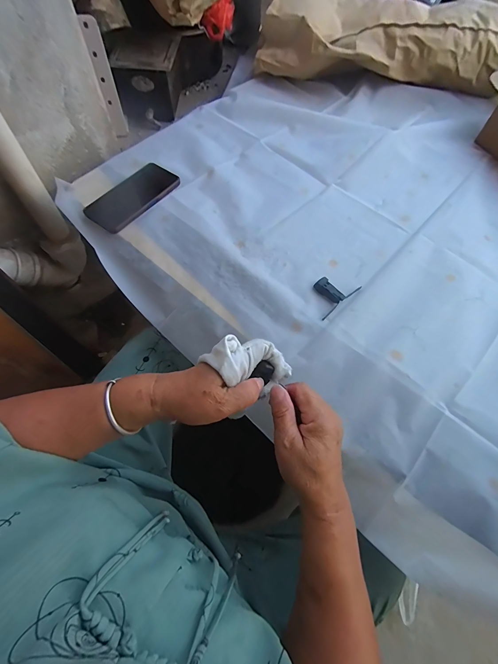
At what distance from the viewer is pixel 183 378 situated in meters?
0.279

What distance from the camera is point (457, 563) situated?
1.015 feet

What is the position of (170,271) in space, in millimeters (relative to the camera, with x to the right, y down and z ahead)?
(-121, -93, 463)

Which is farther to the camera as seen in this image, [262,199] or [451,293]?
[262,199]

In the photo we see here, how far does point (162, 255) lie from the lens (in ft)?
1.553

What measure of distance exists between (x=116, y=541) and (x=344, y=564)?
18.7 centimetres

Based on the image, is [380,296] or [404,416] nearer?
[404,416]

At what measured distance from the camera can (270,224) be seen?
0.513 metres

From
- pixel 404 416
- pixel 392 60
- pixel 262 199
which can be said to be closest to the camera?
pixel 404 416

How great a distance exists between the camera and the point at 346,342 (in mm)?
407

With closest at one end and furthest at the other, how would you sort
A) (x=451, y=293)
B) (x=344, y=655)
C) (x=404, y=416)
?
(x=344, y=655), (x=404, y=416), (x=451, y=293)

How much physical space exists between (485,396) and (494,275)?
201 millimetres

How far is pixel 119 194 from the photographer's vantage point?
1.711 ft

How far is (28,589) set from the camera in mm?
174

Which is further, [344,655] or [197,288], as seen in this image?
[197,288]

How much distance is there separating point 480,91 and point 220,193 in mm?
681

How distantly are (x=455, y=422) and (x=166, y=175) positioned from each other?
1.945 ft

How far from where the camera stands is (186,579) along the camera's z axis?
0.802 ft

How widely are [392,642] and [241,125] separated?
1.150m

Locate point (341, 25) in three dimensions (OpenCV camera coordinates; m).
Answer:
(0.257, -0.848, 0.829)

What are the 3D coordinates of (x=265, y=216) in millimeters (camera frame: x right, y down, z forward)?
(28, -201, 521)

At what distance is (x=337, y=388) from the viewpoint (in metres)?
0.379

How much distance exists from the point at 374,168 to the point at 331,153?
0.088 meters
